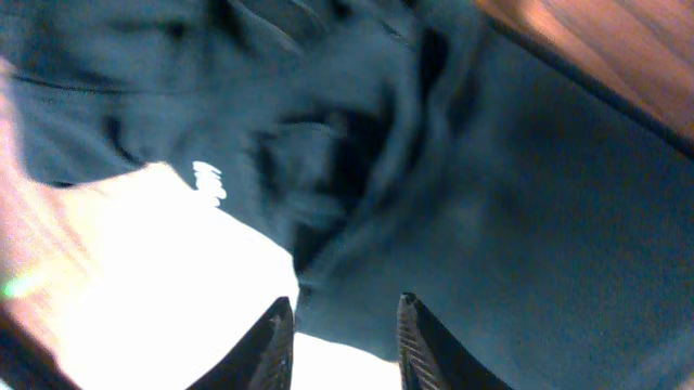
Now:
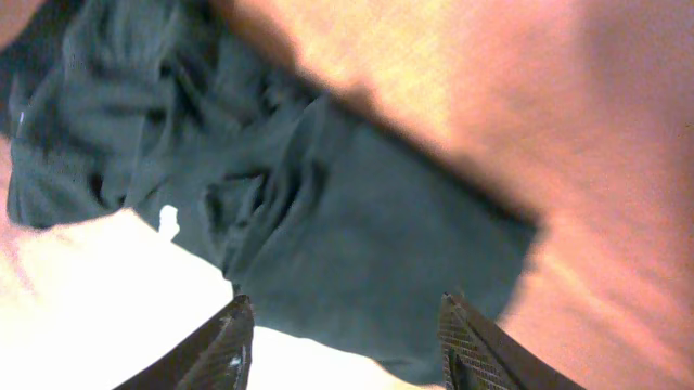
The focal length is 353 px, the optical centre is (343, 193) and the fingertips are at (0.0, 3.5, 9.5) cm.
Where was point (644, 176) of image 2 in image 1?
out of view
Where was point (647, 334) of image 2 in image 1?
out of view
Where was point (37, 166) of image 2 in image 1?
[38, 110]
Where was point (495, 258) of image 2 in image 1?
out of view
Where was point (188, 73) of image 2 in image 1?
out of view
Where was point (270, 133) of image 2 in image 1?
[340, 52]
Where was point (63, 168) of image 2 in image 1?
[70, 112]
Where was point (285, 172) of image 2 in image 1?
[370, 112]
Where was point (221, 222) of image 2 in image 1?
[273, 184]
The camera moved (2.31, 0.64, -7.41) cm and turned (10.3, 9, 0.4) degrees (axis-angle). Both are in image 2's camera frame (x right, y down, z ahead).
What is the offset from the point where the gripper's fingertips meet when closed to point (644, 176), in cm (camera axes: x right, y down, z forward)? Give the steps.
Same point in image 1: out of view, so can't triangulate
Depth by eye ≈ 23.1 cm
Right of the camera ≈ 20.0 cm
Down from the camera ≈ -1.1 cm
Offset = (right, down, depth) - fingertips = (20.0, -1.1, 23.1) - (0.0, 3.5, 9.5) = (20.0, -4.6, 13.6) cm
Between the fingers? no
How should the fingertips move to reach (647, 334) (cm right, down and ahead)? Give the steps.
Same point in image 1: out of view, so can't triangulate
Depth by eye ≈ 23.8 cm
Right of the camera ≈ 20.8 cm
Down from the camera ≈ 9.6 cm
Offset = (right, down, depth) - fingertips = (20.8, 9.6, 23.8) - (0.0, 3.5, 9.5) = (20.8, 6.1, 14.3) cm
Between the fingers? no
